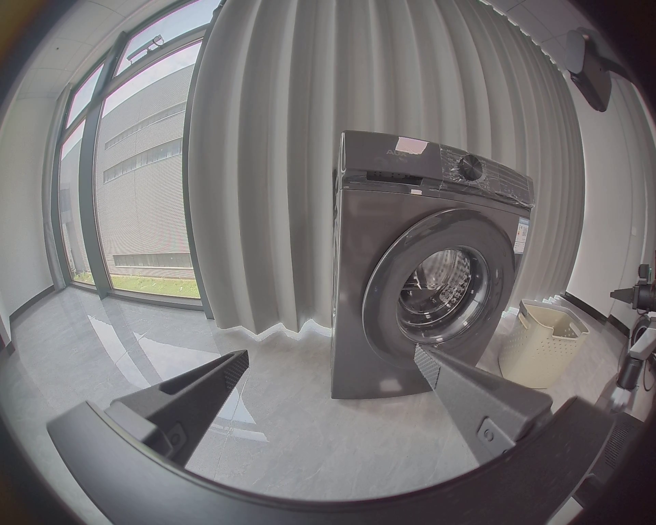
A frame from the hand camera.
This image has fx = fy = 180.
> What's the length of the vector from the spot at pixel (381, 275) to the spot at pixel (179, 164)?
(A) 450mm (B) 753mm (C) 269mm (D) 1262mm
(D)
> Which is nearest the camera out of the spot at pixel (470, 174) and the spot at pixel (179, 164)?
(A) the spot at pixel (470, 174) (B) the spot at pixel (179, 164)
(A)
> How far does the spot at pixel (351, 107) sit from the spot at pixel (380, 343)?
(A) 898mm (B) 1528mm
(A)
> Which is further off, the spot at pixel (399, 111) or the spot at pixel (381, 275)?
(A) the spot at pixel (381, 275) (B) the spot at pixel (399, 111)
(B)
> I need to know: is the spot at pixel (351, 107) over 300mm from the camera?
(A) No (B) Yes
(B)
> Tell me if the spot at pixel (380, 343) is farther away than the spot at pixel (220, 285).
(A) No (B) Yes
(A)
